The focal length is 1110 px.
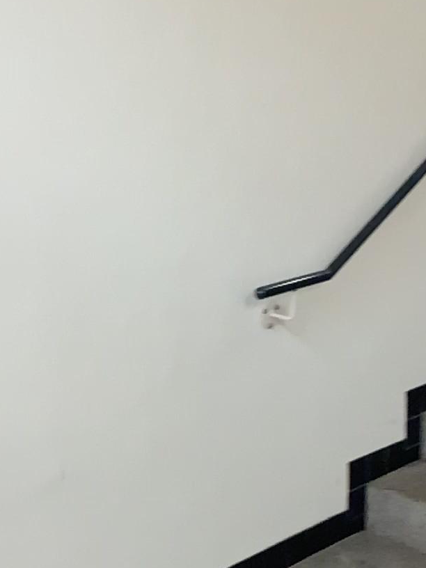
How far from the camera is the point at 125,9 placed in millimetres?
2587

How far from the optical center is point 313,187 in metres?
3.18

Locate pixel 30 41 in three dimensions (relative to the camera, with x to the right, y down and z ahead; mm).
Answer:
(-390, -520, 2401)

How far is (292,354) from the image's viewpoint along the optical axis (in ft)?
10.5

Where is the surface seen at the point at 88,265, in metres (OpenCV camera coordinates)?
(-0.29, -0.04, 2.60)

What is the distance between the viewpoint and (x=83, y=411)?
264 cm

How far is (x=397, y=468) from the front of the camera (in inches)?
141

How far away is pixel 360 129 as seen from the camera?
10.8 ft

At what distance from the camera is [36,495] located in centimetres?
256

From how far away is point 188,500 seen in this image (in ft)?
9.70

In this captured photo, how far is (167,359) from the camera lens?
2.83m
